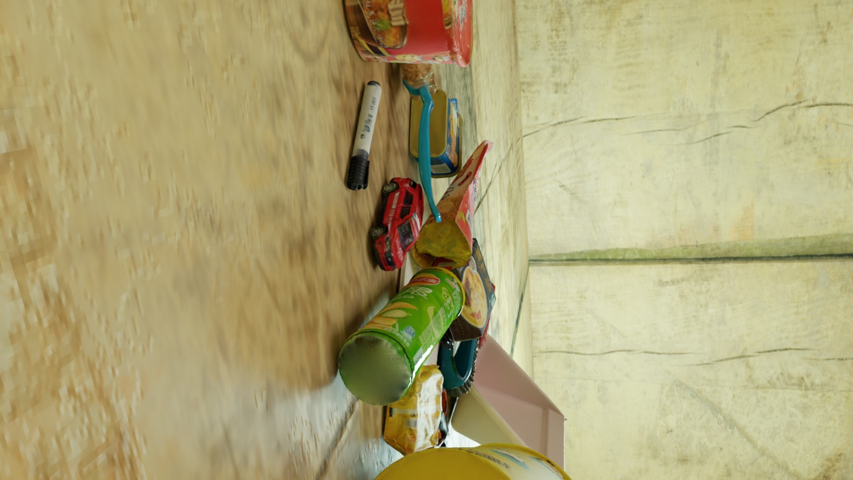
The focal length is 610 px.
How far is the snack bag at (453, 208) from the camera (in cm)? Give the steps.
Edges: (482, 141), (458, 267)
Physical size across the view ≈ 17.3 cm
Apparent size = √((482 - 458)² + (267 - 141)²) = 128 px
Distance from the camera = focal length × physical size / apparent size = 610 × 17.3 / 128 = 82.4 cm
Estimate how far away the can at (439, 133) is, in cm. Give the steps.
Edges: (437, 89), (438, 177)
Physical size across the view ≈ 12.3 cm
Apparent size = √((438 - 437)² + (177 - 89)²) = 88 px
Distance from the camera = focal length × physical size / apparent size = 610 × 12.3 / 88 = 85.3 cm
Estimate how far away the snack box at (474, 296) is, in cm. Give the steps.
Edges: (475, 238), (469, 340)
Physical size across the view ≈ 14.2 cm
Apparent size = √((475 - 469)² + (340 - 238)²) = 102 px
Distance from the camera = focal length × physical size / apparent size = 610 × 14.2 / 102 = 84.9 cm
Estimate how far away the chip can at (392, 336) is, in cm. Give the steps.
Edges: (350, 392), (460, 282)
Physical size across the view ≈ 16.0 cm
Apparent size = √((460 - 350)² + (392 - 282)²) = 156 px
Distance from the camera = focal length × physical size / apparent size = 610 × 16.0 / 156 = 62.6 cm
